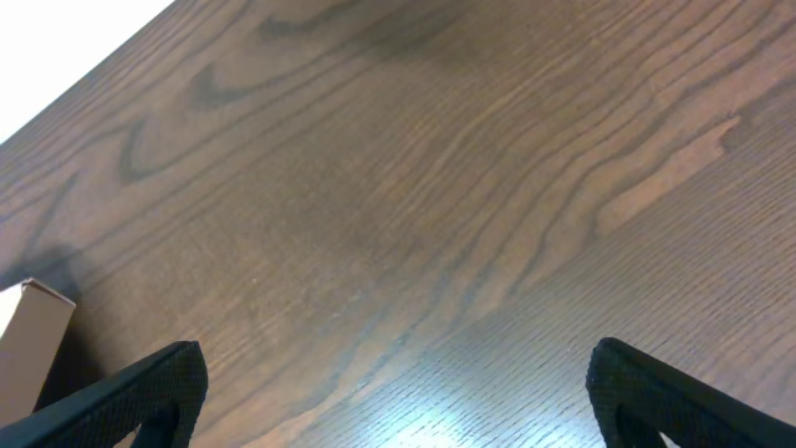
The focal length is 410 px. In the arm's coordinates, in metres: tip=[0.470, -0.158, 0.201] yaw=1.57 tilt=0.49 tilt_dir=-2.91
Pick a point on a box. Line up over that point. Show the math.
Box: at (37, 310)
Where the gripper would land: (430, 282)
Gap right in the image: about -0.296 m
Gap up in the image: about -0.023 m
Image right, in the arm's axes = (cos(yaw), sin(yaw)) = (cos(1.57), sin(1.57)) = (0.001, 1.000)
Image up, in the arm's axes = (-sin(yaw), cos(yaw)) = (-1.000, 0.001)
Move = gap right * image right + gap up * image up = -0.296 * (0.001, 1.000) + (-0.023) * (-1.000, 0.001) = (0.023, -0.296) m
New position = tip + move = (0.470, -0.158) + (0.023, -0.296) = (0.493, -0.454) m
Length of the move = sqrt(0.023^2 + (-0.296)^2) = 0.297 m
Lined up to begin with (within 0.02 m)? 0.297 >= 0.02, so no
